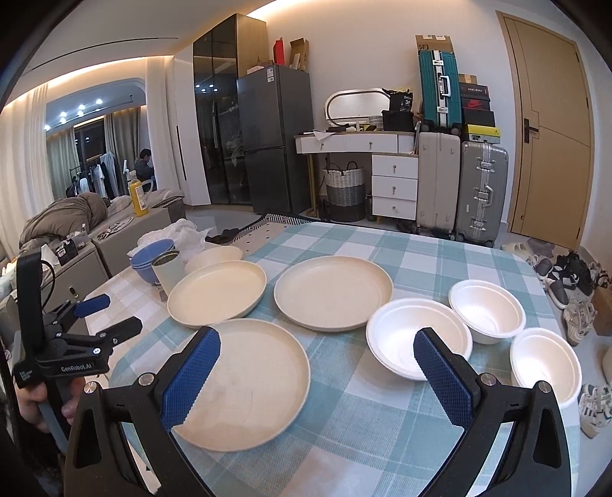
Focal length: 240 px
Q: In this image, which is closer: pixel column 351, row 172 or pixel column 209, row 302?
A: pixel column 209, row 302
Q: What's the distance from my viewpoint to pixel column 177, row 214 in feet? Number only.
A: 5.5
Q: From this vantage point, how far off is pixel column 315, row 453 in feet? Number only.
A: 0.6
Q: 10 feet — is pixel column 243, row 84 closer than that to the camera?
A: Yes.
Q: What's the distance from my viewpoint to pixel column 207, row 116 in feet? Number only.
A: 7.9
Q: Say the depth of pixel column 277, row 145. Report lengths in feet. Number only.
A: 6.8
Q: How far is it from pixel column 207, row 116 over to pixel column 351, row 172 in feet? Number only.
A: 7.1
